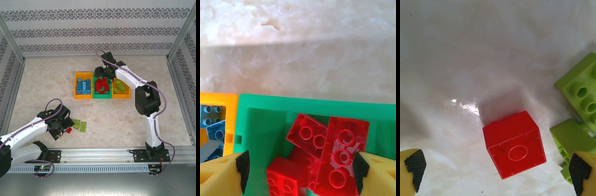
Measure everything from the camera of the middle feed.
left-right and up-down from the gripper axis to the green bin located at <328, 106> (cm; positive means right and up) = (+1.8, +2.3)
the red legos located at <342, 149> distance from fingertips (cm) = 4.8
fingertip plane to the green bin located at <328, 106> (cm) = 2.3
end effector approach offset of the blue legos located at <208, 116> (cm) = 10.3
